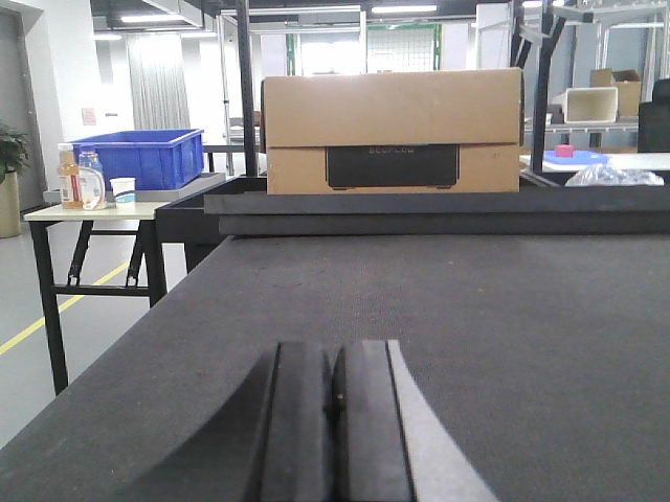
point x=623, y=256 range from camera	31 in
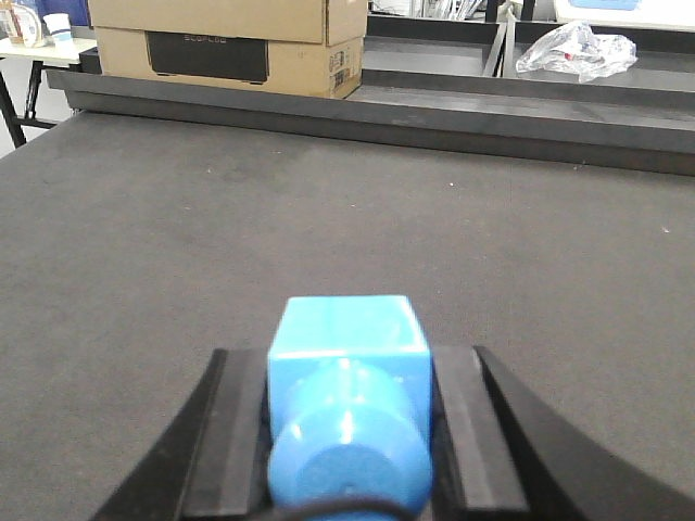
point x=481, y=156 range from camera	37 in
